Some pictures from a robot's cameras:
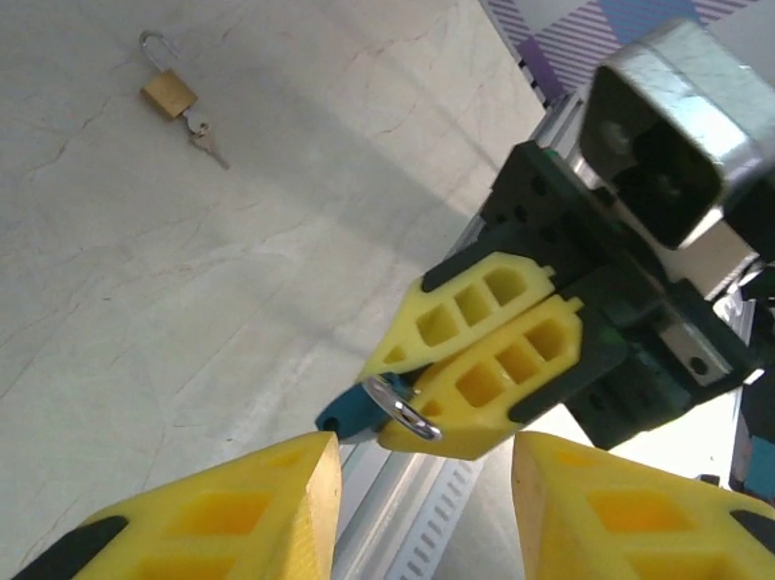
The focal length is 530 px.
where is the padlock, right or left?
left
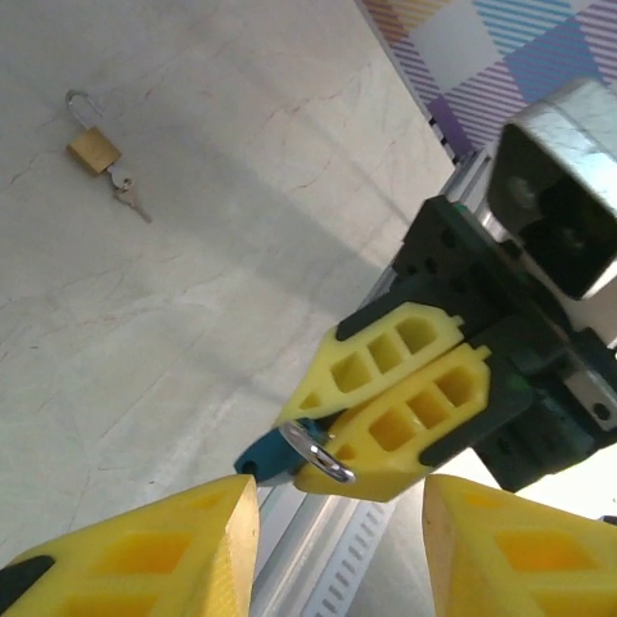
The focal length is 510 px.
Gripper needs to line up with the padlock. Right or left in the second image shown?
left
